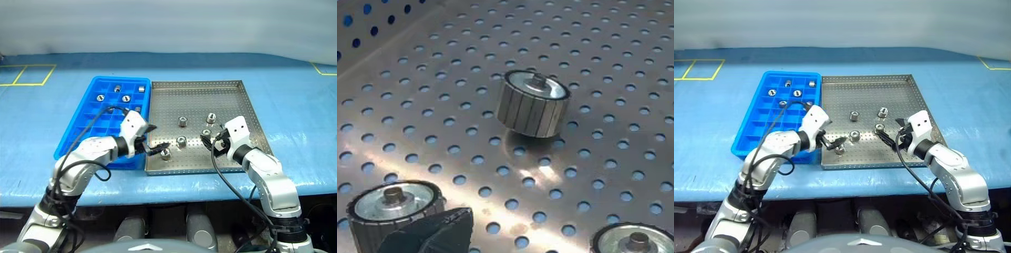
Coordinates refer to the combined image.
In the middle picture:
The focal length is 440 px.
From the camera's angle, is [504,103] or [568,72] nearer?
[504,103]

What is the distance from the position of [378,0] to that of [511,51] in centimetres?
9.3

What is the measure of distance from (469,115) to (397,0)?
11.0cm

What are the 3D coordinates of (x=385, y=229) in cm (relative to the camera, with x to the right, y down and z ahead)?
(-4.9, 4.2, 18.4)

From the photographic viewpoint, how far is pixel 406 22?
0.342 meters

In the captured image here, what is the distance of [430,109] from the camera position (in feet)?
0.916

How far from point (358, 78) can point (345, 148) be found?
0.062m

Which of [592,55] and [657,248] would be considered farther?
[592,55]

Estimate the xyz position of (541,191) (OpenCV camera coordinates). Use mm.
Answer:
(19, 34, 226)

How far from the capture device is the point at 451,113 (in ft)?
0.901

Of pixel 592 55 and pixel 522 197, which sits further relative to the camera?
pixel 592 55

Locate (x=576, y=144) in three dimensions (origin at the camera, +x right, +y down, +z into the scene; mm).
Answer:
(41, 10, 250)

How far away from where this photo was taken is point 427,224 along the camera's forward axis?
0.086 m

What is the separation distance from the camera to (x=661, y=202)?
0.215 m

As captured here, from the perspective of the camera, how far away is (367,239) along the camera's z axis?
18.9 centimetres

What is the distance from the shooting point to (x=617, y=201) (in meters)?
0.218

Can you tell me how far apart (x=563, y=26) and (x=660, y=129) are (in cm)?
12.9

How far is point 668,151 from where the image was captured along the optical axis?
0.792ft

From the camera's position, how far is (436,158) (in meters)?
0.249

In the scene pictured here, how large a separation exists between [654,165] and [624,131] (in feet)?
0.099

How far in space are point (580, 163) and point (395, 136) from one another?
10.8cm

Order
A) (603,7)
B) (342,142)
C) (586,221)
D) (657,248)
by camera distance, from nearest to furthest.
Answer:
1. (657,248)
2. (586,221)
3. (342,142)
4. (603,7)

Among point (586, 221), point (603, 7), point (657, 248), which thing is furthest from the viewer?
point (603, 7)
